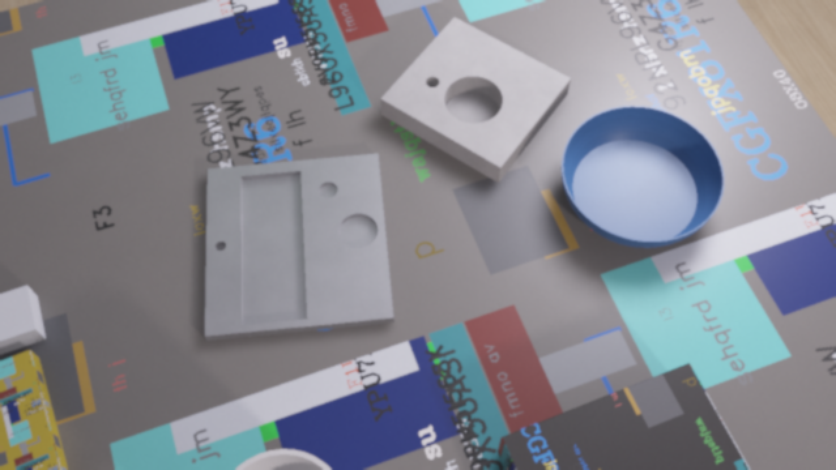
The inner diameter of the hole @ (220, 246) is 8 mm.
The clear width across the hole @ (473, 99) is 48 mm.
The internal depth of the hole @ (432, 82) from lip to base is 10 mm.
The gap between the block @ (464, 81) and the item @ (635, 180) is 32 mm.
